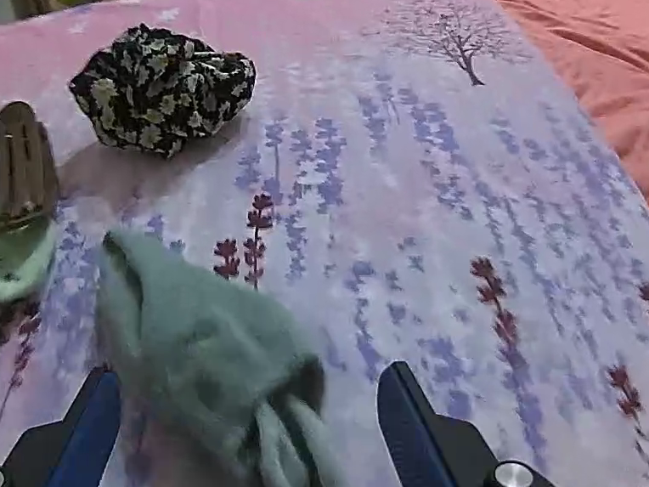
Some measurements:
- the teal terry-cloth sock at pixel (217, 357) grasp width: 4.2 cm
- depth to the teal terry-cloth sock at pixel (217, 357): 13.1 cm
